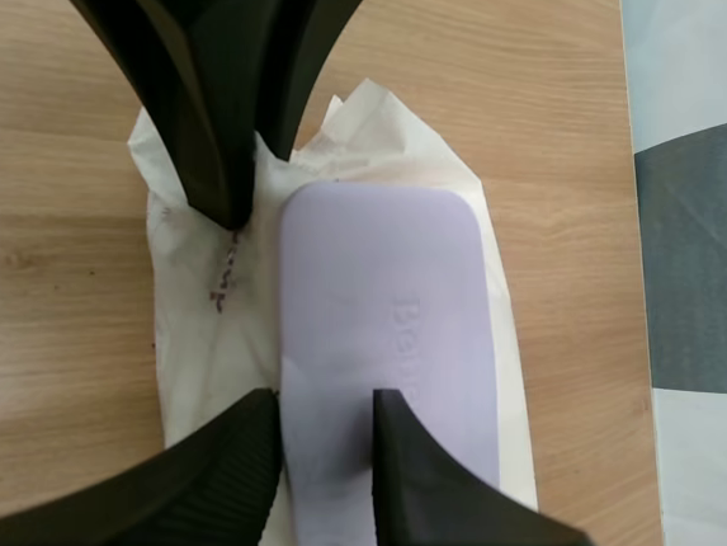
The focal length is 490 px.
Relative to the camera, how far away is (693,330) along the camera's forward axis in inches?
11.54

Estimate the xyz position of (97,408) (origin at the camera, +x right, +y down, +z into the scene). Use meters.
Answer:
(-0.092, 0.047, 0.172)

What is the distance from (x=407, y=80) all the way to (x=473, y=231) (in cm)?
12.0

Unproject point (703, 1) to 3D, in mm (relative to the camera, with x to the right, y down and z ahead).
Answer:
(206, -164, 287)

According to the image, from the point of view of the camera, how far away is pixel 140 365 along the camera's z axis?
0.18m

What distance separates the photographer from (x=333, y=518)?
116 millimetres

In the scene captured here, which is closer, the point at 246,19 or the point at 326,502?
the point at 246,19

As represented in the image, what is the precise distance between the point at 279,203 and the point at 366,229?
0.91 inches

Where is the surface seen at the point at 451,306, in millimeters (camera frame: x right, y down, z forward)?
(26, 10, 143)

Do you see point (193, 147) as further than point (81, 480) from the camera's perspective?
No

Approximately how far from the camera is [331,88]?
8.63 inches

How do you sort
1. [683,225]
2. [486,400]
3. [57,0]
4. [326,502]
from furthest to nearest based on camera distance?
[683,225]
[57,0]
[486,400]
[326,502]

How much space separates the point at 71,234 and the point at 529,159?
22.3 centimetres

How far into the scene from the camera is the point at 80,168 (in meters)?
0.17

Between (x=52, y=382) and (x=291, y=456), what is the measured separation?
0.10m

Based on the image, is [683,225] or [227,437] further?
[683,225]

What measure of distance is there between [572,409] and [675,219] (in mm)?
139

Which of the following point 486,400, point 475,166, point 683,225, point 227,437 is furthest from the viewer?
point 683,225

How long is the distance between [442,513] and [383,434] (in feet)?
0.12

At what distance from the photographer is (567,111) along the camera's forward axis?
288mm

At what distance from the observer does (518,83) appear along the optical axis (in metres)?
0.27

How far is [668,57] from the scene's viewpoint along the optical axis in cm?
30.5

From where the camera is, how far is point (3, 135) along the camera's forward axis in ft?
0.54
